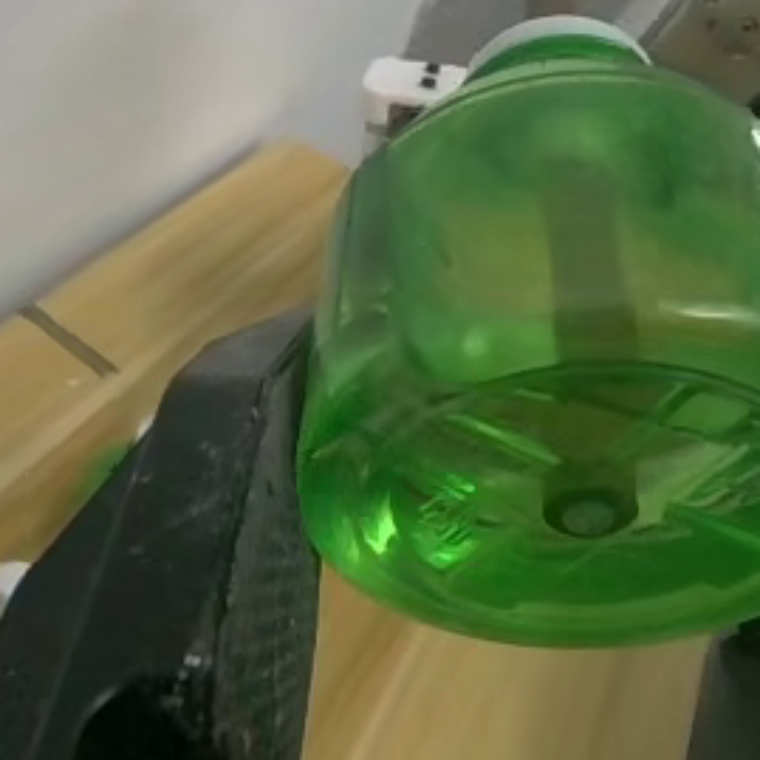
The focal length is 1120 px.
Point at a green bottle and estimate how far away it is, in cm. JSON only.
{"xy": [600, 422], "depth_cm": 7.7}
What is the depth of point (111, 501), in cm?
6.8
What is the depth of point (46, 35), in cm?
36.8
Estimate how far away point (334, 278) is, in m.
0.091
